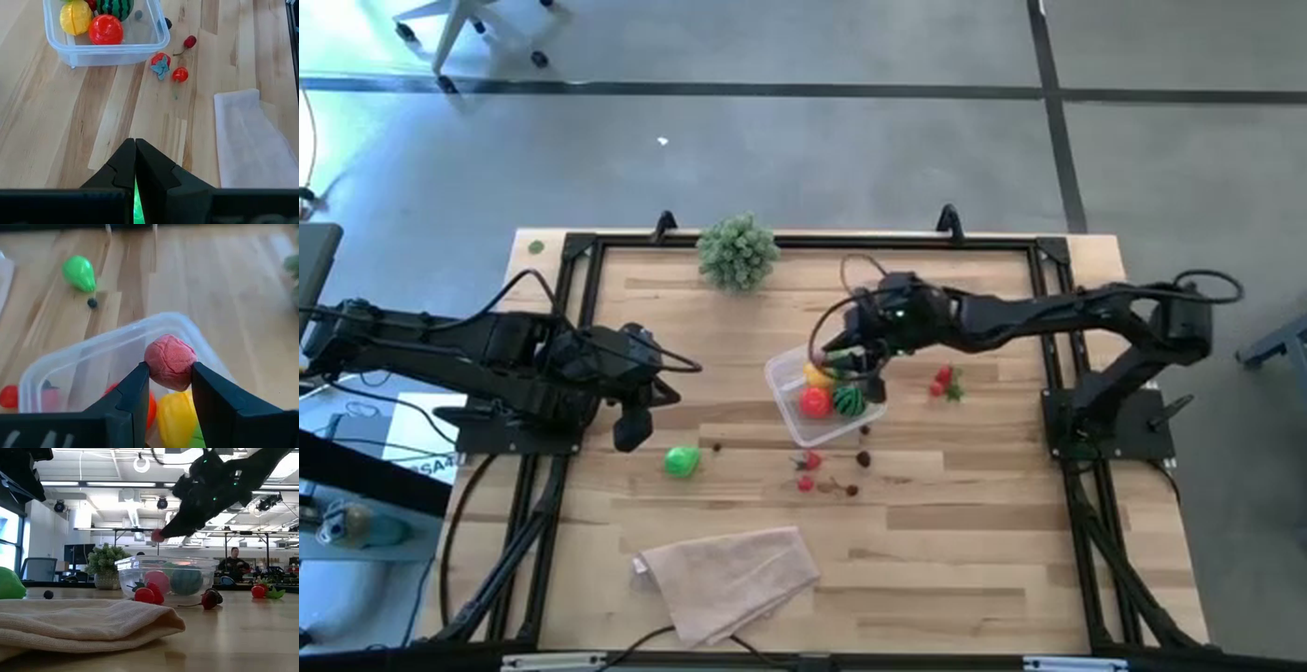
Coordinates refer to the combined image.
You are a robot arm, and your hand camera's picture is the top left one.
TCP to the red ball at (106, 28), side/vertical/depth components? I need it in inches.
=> left by 1.2 / up by 2.8 / forward by 9.1
